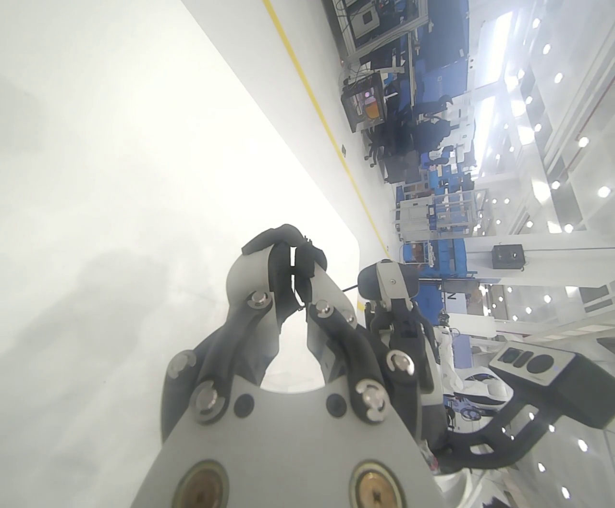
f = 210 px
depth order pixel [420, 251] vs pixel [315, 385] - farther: pixel [420, 251]
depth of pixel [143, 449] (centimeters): 18
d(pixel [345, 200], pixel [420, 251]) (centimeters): 456
